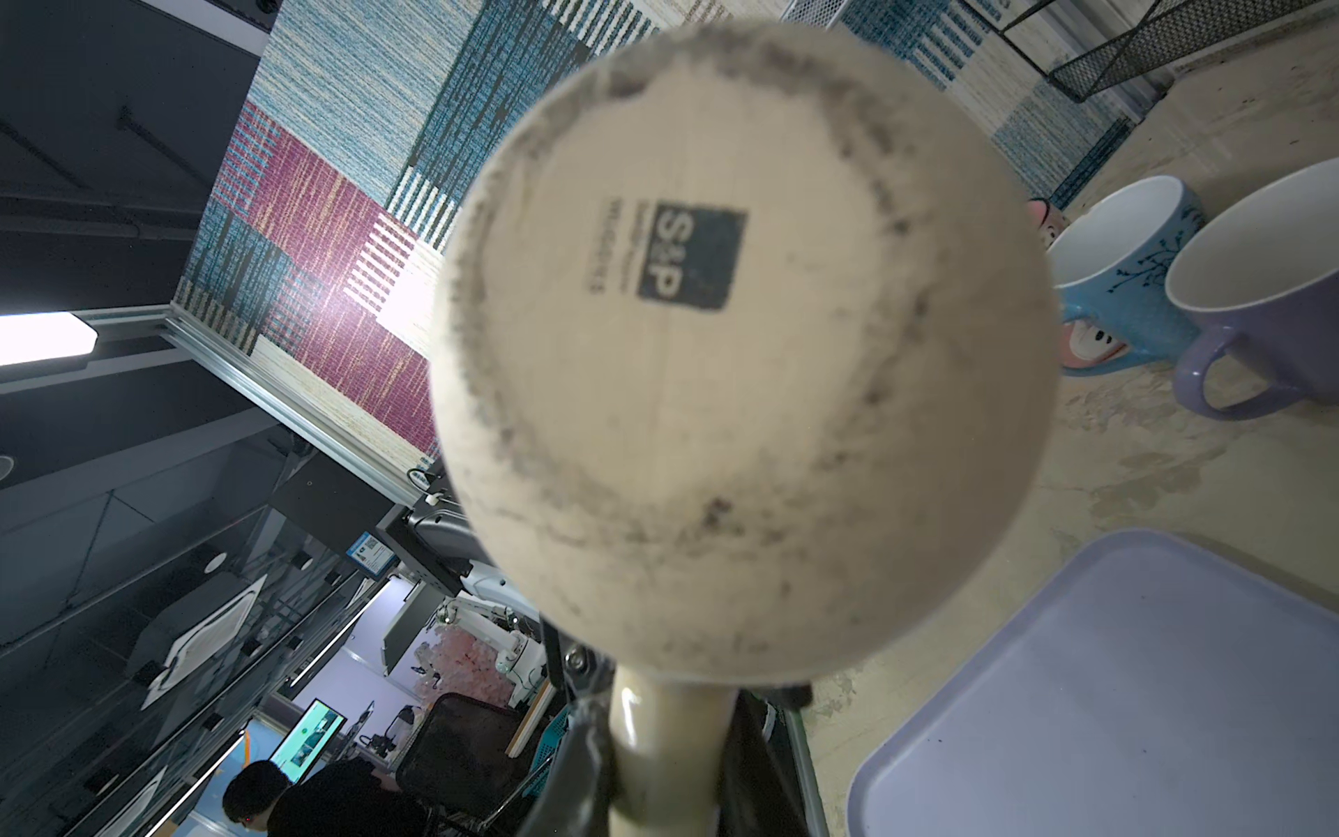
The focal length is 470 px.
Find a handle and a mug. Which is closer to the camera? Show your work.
Handle: pixel (1215, 338), depth ~ 24.4 cm
Mug: pixel (1137, 257), depth ~ 28.5 cm
Compare the depths: 24.4 < 28.5
Answer: handle
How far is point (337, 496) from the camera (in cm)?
84.3
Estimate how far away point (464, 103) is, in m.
0.631
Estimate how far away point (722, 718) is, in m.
0.071
